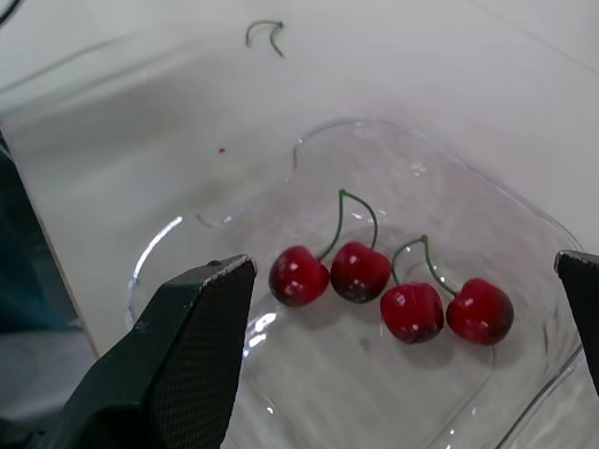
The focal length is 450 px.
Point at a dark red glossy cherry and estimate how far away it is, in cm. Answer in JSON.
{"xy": [479, 314], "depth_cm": 21.4}
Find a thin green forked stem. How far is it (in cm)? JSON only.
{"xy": [341, 191], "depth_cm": 28.7}
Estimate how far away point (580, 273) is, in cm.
9.3
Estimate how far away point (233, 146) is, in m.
0.317
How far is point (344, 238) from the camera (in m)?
0.269
